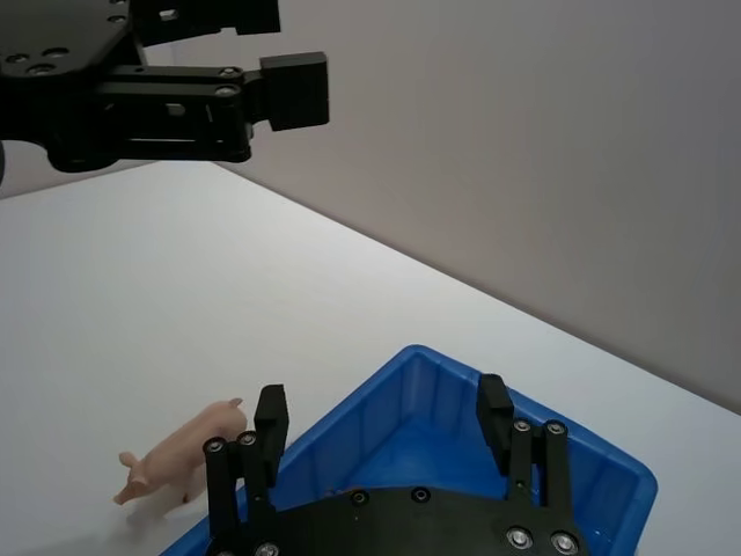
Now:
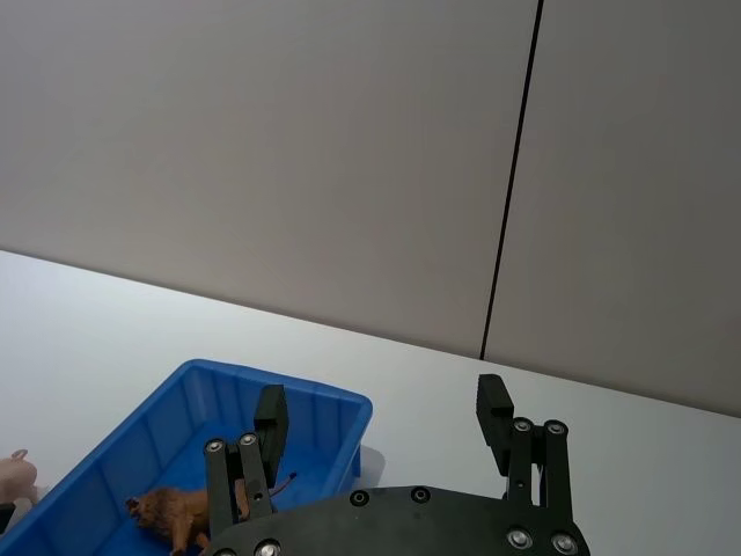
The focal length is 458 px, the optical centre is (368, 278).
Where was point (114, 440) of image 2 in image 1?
[329, 423]
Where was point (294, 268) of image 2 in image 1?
[537, 252]
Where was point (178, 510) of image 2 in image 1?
hidden
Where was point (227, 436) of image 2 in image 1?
[436, 440]
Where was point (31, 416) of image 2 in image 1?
[246, 349]
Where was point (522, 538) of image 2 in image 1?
on the gripper
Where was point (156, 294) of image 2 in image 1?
[370, 247]
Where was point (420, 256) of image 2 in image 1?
[737, 277]
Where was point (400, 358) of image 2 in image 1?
[659, 400]
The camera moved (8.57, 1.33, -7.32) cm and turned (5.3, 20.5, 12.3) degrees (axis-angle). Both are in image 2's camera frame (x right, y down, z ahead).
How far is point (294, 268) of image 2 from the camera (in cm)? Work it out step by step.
Same point in image 1: (537, 252)
Lens distortion: small
Corrected for the turn = (537, 252) rotated by (-5.3, -20.5, -12.3) degrees = (363, 279)
Parallax in x = 363 - 294 = 69 px
Pixels from centre = 363 - 368 = -5 px
Depth = (focal length · move right - pixels from centre · move ahead) / parallax = (458 · 8.57 - (-5) · (-7.32)) / 69 = (3925.06 - 36.6) / 69 = 3888.46 / 69 = 56.4 cm
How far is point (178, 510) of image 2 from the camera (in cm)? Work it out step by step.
Same point in image 1: hidden, so can't triangulate
Depth by eye ≈ 32.1 cm
